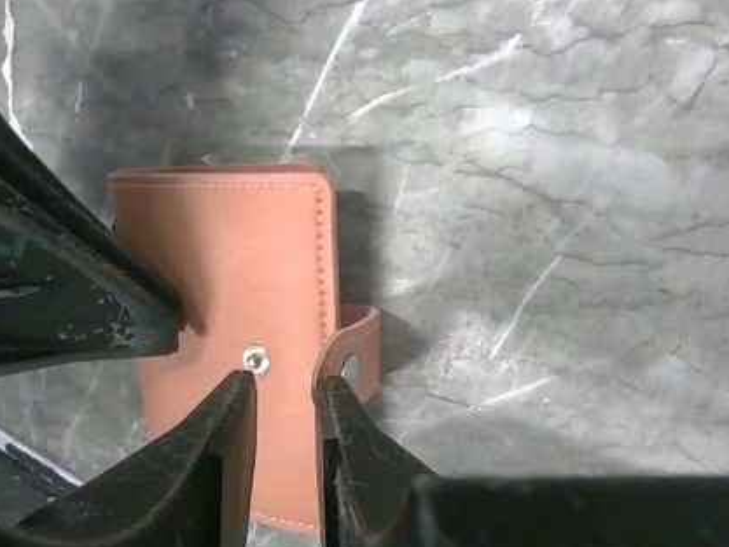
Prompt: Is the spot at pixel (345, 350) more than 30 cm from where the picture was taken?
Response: no

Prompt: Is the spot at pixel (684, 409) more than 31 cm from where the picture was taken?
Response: no

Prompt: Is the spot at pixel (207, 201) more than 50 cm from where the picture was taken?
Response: no

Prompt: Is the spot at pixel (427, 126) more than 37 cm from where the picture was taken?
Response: no

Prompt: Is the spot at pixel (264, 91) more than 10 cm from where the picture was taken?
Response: yes

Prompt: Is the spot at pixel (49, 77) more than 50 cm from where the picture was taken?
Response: no

